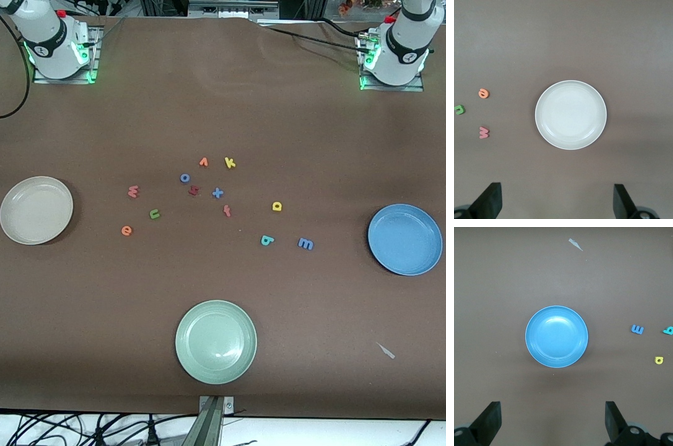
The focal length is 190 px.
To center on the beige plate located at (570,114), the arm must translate right.
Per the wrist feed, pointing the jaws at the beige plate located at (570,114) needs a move up.
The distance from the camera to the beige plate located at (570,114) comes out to 548 mm.
